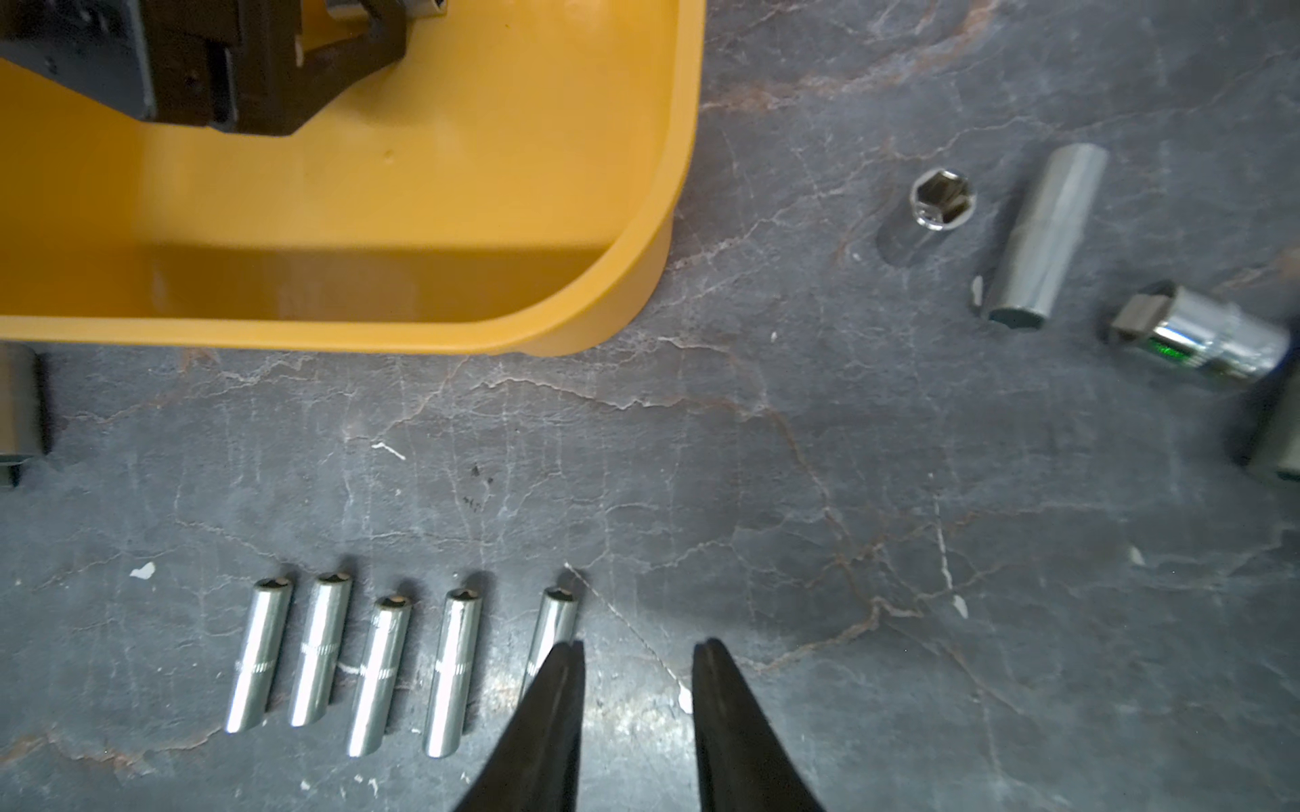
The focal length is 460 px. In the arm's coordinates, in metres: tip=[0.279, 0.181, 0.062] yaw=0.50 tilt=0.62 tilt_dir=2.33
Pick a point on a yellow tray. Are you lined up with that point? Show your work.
Yellow tray: pixel (458, 218)
Spot straight below the gripper: (668, 594)
Gap right in the picture: about -0.077 m
Gap up in the picture: about 0.123 m
Picture right, in the arm's axes = (cos(yaw), sin(yaw)) = (cos(0.50), sin(0.50)) = (0.878, 0.479)
Picture up, in the arm's axes = (-sin(yaw), cos(yaw)) = (-0.479, 0.878)
Move = gap right * picture right + gap up * picture up = -0.077 * (0.878, 0.479) + 0.123 * (-0.479, 0.878) = (-0.127, 0.071) m
New position = tip + move = (0.279, 0.181) + (-0.127, 0.071) = (0.152, 0.252) m
Length of the move = sqrt((-0.127)^2 + 0.071^2) = 0.145 m
Lined up (within 0.02 m)? 0.145 >= 0.02, so no
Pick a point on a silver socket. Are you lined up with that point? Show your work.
Silver socket: pixel (254, 666)
Spot straight below the gripper: (668, 594)
Gap right in the picture: about -0.146 m
Gap up in the picture: about -0.029 m
Picture right, in the arm's axes = (cos(yaw), sin(yaw)) = (cos(0.50), sin(0.50)) = (0.878, 0.479)
Picture up, in the arm's axes = (-sin(yaw), cos(yaw)) = (-0.479, 0.878)
Move = gap right * picture right + gap up * picture up = -0.146 * (0.878, 0.479) + (-0.029) * (-0.479, 0.878) = (-0.114, -0.095) m
New position = tip + move = (0.279, 0.181) + (-0.114, -0.095) = (0.165, 0.086) m
Length of the move = sqrt((-0.114)^2 + (-0.095)^2) = 0.148 m
Lined up (within 0.02 m)? 0.148 >= 0.02, so no
